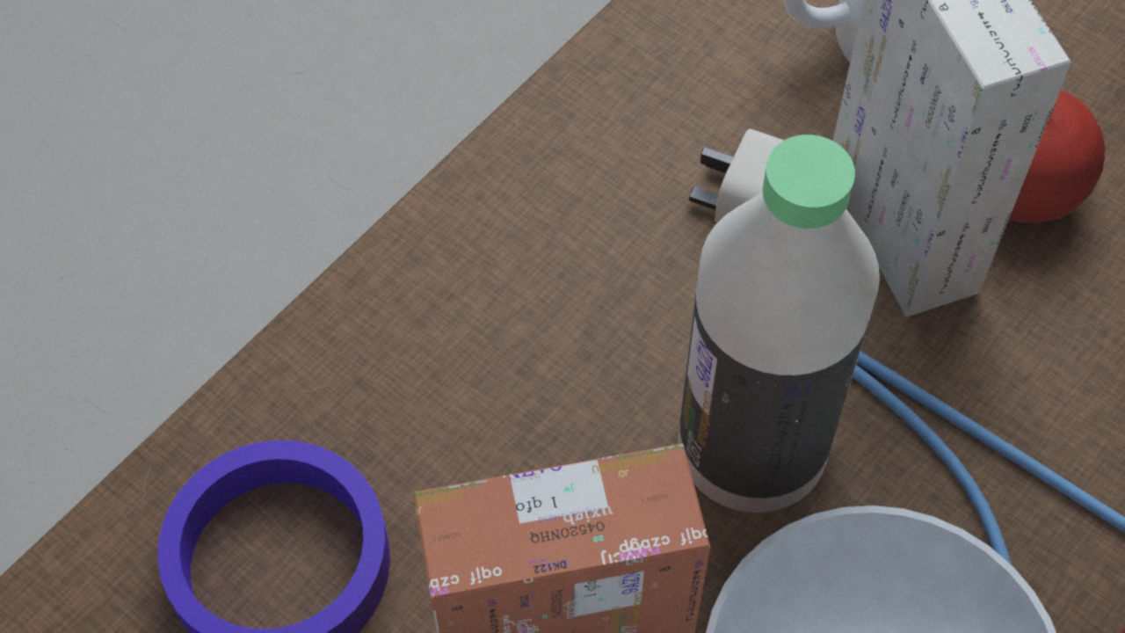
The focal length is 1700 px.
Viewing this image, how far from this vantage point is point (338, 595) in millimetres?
719

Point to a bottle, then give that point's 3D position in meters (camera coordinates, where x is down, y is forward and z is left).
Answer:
[777, 331], at (0.006, 0.611, -0.077)

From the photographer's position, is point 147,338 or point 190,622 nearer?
point 190,622

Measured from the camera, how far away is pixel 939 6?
0.662 metres

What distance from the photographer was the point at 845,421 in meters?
0.761

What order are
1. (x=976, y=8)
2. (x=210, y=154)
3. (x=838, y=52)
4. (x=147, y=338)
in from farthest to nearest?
(x=210, y=154) → (x=147, y=338) → (x=838, y=52) → (x=976, y=8)

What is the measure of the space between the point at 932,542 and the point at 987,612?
3.5 cm

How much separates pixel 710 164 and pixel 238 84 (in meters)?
1.339

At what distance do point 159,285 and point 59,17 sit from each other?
42.4 cm

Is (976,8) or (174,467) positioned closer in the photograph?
(976,8)

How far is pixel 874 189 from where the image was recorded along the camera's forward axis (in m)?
0.777

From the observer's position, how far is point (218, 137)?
6.581ft

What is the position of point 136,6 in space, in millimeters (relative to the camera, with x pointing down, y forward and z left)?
(-383, 2109, 527)

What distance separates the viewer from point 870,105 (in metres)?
0.752

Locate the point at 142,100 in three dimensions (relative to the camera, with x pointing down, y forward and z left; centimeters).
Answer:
(-25.8, 203.4, 50.1)

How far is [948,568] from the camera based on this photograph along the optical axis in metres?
0.698

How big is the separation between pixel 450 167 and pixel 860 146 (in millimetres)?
199

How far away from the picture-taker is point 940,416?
762mm
